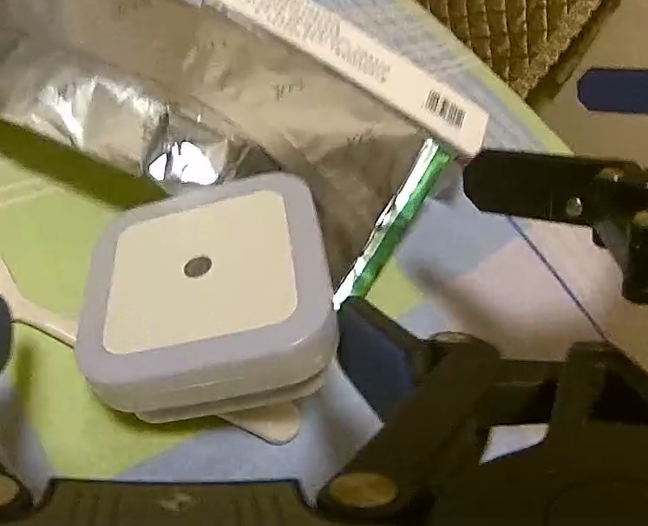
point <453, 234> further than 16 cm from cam Yes.
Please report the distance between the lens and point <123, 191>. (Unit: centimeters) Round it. It's roughly 22 cm from the lens.
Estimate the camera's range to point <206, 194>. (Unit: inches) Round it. About 7 in from the camera.
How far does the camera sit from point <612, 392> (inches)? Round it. The camera is 4 in from point <612, 392>.
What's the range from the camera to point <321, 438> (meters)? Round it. Maybe 0.20 m.
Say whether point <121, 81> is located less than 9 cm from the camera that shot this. No.
